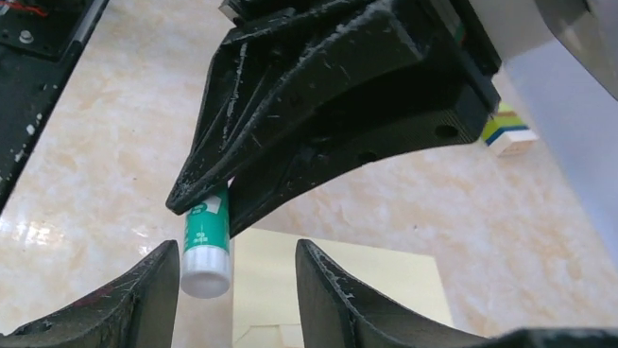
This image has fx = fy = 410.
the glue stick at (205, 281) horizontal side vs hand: Left.
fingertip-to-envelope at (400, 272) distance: 31cm.
